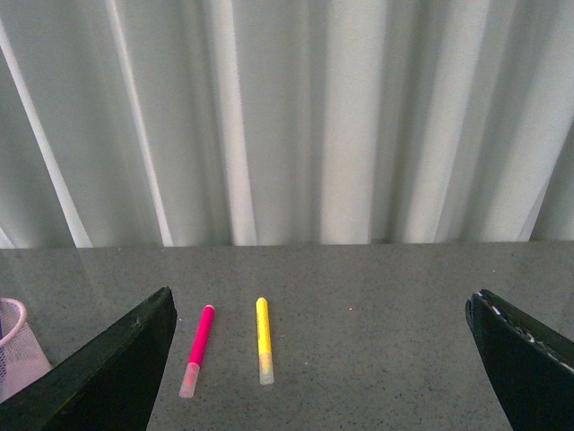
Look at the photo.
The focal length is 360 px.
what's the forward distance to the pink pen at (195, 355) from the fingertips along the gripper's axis Approximately 0.212 m.
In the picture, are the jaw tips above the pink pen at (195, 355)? Yes.
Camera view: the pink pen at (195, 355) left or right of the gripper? Pretty sure it's left.
